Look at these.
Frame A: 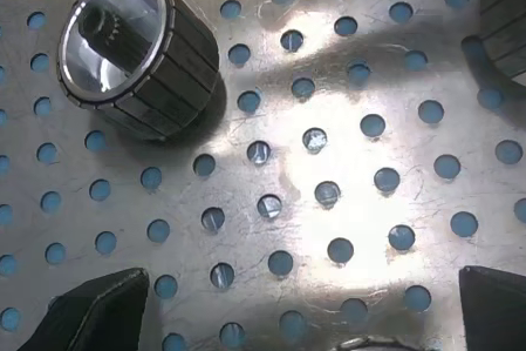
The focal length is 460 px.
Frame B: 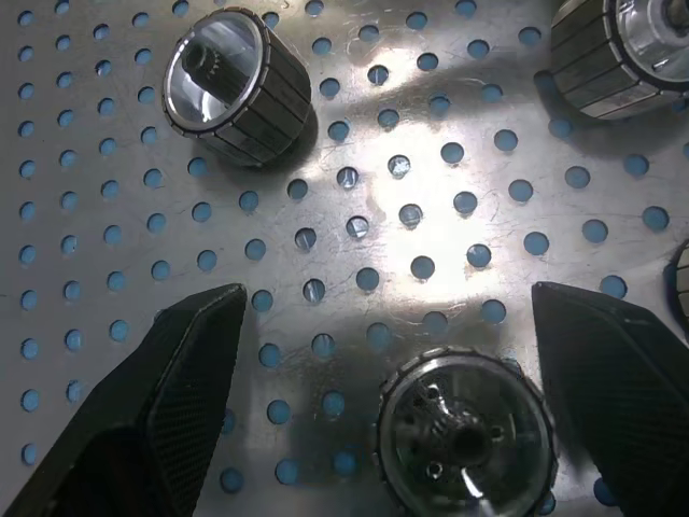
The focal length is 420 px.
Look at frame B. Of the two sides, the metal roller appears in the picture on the left.
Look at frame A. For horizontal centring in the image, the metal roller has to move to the right.
